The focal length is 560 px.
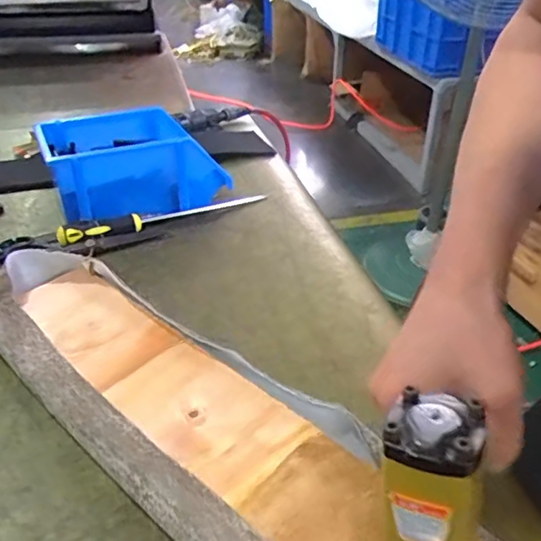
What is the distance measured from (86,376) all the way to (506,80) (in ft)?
1.329

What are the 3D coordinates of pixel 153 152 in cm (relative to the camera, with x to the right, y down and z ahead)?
(-15.4, -15.5, 73.6)

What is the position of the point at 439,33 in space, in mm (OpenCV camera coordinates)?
(669, -939, 2217)

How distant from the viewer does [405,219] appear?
7.661 ft

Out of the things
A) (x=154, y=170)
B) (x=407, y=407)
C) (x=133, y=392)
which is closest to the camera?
(x=407, y=407)

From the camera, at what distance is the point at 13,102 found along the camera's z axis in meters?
2.142

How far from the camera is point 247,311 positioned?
2.069 feet

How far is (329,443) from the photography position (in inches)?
17.37

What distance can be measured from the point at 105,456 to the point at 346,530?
7.47 inches

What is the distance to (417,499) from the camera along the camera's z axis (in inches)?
10.03

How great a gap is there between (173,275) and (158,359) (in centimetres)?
18.3

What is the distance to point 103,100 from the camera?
2544 mm

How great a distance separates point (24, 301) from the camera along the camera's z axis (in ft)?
1.871

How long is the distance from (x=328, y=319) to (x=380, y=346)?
67 millimetres

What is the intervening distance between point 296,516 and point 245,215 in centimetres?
48.1

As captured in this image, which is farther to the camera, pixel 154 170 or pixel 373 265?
pixel 373 265

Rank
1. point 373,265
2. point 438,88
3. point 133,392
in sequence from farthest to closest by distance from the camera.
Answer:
1. point 438,88
2. point 373,265
3. point 133,392

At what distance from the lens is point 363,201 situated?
2.452m

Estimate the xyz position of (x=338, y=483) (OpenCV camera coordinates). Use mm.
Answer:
(50, 156, 411)

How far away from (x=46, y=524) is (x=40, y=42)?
261.6cm

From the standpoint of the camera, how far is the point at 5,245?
0.701 metres

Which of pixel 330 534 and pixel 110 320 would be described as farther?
pixel 110 320

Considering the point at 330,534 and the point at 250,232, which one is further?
the point at 250,232
